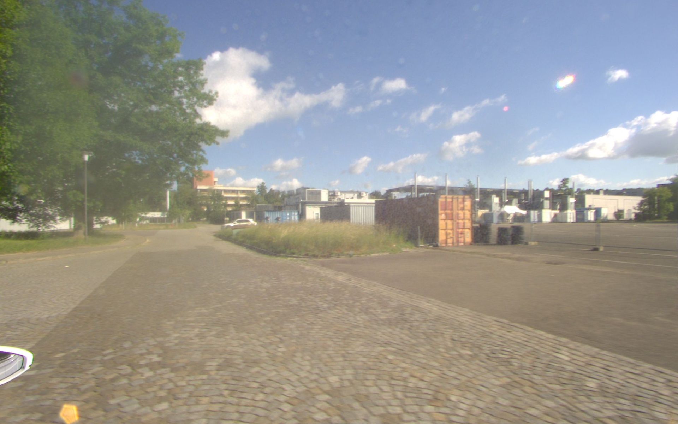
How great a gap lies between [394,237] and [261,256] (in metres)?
6.47

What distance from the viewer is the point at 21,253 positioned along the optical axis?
49.9 ft

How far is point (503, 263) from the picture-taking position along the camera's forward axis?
11.5 meters

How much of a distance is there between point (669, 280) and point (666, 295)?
216 centimetres

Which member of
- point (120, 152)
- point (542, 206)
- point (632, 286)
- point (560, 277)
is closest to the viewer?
point (632, 286)

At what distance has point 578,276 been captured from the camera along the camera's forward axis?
8.96m

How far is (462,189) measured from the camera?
67045 mm

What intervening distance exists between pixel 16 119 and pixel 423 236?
18639 mm

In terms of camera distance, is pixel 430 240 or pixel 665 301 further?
pixel 430 240

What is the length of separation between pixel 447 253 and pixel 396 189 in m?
52.7

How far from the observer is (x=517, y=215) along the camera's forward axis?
232 feet

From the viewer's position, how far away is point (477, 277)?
8925 mm

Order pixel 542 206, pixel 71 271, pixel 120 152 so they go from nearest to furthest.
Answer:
pixel 71 271 < pixel 120 152 < pixel 542 206

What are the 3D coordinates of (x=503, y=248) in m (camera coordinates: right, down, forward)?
(7.82, 1.39, 16.60)

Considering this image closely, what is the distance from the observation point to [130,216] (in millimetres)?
31812

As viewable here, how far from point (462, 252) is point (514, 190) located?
66657 millimetres

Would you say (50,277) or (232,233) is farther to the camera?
(232,233)

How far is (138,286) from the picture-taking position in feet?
26.2

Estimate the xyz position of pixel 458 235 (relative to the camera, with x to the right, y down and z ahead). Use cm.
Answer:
(629, 89, 1832)

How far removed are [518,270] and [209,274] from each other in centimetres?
890

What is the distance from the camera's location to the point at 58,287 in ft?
25.6

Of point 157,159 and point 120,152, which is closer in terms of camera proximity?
point 120,152

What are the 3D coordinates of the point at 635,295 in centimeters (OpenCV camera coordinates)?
(584, 146, 684)
